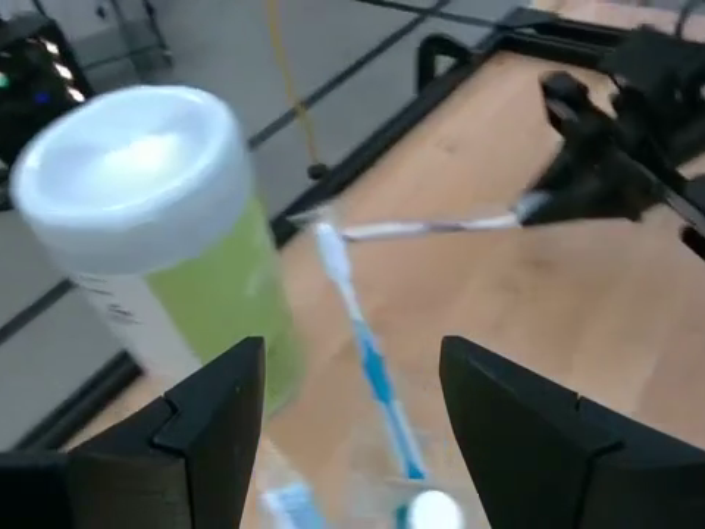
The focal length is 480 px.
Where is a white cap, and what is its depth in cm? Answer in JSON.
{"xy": [134, 177], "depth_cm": 19.8}
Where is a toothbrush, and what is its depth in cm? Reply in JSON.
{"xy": [329, 243], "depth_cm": 25.1}
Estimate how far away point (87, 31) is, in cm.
287.2
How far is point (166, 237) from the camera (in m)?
0.196
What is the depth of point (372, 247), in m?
0.436
